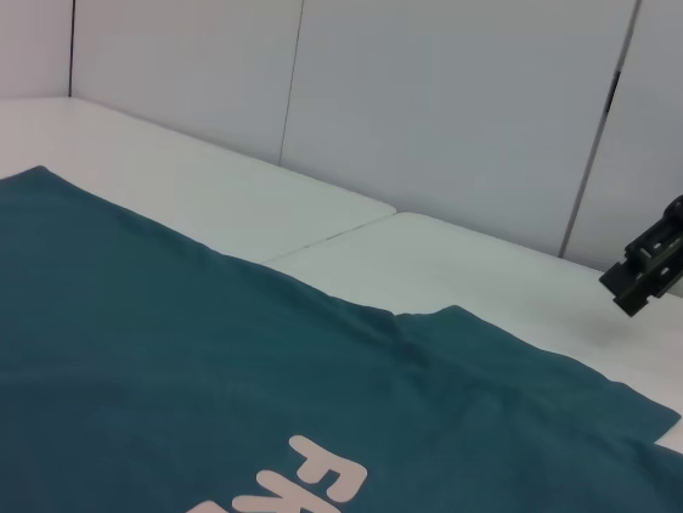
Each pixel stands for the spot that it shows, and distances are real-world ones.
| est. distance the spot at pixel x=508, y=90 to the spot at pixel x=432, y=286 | 27.9 cm. |
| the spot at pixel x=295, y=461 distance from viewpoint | 39.4 cm. |
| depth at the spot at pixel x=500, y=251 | 81.3 cm. |
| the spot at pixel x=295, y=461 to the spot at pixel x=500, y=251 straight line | 47.7 cm. |
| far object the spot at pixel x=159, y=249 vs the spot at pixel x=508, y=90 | The spot at pixel x=508, y=90. |
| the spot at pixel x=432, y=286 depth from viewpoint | 67.8 cm. |
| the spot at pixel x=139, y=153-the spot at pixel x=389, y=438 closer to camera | The spot at pixel x=389, y=438. |
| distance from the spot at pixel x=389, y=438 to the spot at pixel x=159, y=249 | 29.3 cm. |
